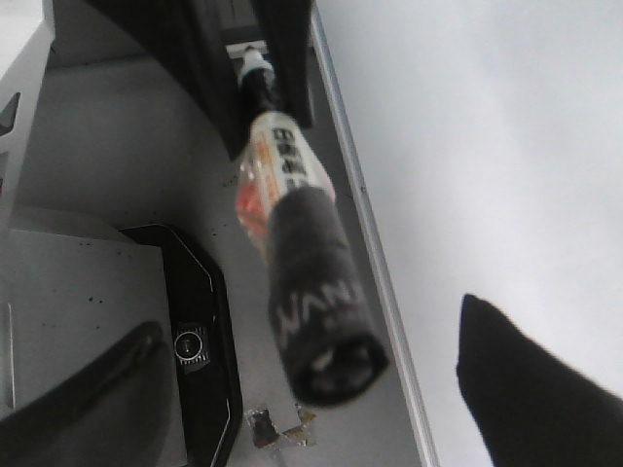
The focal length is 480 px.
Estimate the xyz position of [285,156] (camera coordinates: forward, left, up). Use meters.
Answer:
(0.126, 0.006, 0.017)

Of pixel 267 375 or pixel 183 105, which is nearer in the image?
pixel 267 375

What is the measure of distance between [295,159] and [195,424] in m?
0.87

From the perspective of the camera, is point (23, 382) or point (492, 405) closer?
point (492, 405)

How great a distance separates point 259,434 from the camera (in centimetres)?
101.7

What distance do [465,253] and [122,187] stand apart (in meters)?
0.98

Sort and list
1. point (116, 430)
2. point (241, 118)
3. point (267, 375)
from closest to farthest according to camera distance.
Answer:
point (116, 430) < point (241, 118) < point (267, 375)

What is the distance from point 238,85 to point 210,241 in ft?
3.34

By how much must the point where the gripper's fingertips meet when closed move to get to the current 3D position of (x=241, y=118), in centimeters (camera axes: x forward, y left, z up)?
(2.8, 2.3, 6.3)

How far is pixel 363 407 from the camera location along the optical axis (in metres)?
1.04

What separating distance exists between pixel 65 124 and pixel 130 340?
1234 mm

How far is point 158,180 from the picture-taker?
1.16 m

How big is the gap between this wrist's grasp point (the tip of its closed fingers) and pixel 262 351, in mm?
993

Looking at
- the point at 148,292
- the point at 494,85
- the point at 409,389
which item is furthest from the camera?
the point at 148,292

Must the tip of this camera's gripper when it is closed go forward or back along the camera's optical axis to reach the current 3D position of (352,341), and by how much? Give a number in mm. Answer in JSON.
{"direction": "back", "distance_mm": 34}

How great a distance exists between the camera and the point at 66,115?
1.18 meters

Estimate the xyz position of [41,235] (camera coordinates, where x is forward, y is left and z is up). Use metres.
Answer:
(0.588, 0.325, -0.016)

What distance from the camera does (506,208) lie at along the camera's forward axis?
32.7cm

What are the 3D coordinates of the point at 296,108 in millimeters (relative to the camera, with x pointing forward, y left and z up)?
(144, 4, 34)

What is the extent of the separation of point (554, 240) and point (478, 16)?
0.17 meters

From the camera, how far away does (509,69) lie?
1.066 ft

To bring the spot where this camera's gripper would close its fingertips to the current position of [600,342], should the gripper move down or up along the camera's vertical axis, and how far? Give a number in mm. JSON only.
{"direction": "down", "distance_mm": 38}

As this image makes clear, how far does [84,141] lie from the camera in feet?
3.83

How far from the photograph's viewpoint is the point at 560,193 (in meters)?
0.30

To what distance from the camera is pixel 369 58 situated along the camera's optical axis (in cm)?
43.2

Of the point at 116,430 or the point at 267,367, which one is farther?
the point at 267,367

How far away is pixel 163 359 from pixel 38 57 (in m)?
0.40
